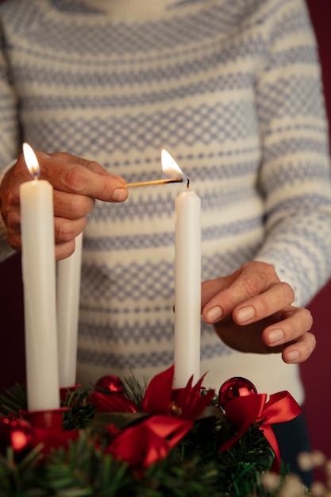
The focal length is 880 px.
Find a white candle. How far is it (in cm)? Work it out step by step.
Pixel: (39, 289)
Endpoints: (25, 144), (44, 408)
Size in pixels = √((44 − 25)² + (408 − 144)²) = 265 px
Physical size ≈ 19.2 cm
Distance from the camera = focal length × physical size ÷ size in pixels = 880 × 19.2 ÷ 265 = 63.8 cm
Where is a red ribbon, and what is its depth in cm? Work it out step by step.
Pixel: (148, 441)
Endpoints: (113, 456), (191, 421)
Size in pixels = √((191 − 113)² + (456 − 421)²) = 85 px
Physical size ≈ 6.1 cm
Distance from the camera = focal length × physical size ÷ size in pixels = 880 × 6.1 ÷ 85 = 63.2 cm
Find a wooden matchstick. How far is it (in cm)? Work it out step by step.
Pixel: (153, 183)
Endpoints: (124, 185), (182, 179)
Size in pixels = √((182 − 124)² + (185 − 179)²) = 58 px
Physical size ≈ 4.6 cm
Distance from the camera = focal length × physical size ÷ size in pixels = 880 × 4.6 ÷ 58 = 69.8 cm
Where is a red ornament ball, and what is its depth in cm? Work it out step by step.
Pixel: (235, 390)
Endpoints: (218, 396), (252, 383)
Size in pixels = √((252 − 218)² + (396 − 383)²) = 36 px
Physical size ≈ 3.1 cm
Distance from the camera = focal length × physical size ÷ size in pixels = 880 × 3.1 ÷ 36 = 75.8 cm
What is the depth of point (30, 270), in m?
0.634
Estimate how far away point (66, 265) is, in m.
0.842
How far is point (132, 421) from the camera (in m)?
0.660
